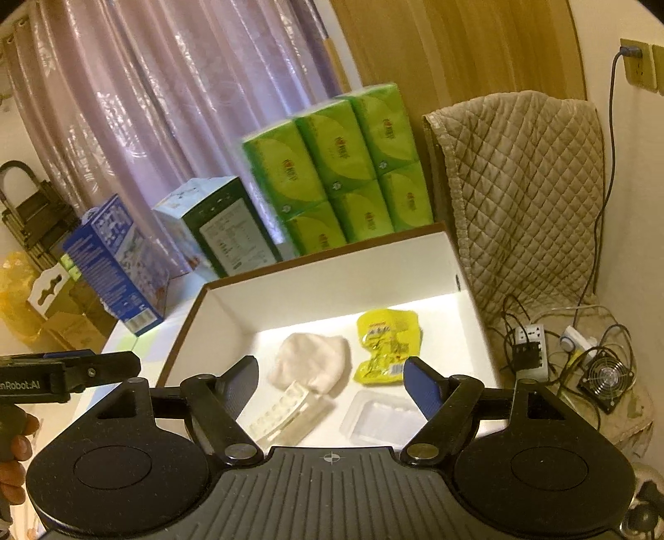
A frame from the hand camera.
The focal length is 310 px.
[request] Is the surface at <284, 413> less than 17 centimetres out from the lens? Reply YES or NO.
[reply] NO
[request] Let me know the depth of the surface at <225, 305>. Report lengths in centimeters. Round it. Spell it out.
[reply] forty-five centimetres
[request] From the viewpoint of this shot, is the surface at <469, 164> under 26 centimetres away? Reply YES or NO.
[reply] NO
[request] What distance is there between the surface at <543, 501> and the surface at <539, 255>? Report lengths in centimeters. Round it. Spell it out.
[reply] seventy-one centimetres
[request] Report the depth value at the surface at <543, 501>. Report lengths in centimeters. Round it. Spell it out.
[reply] four centimetres
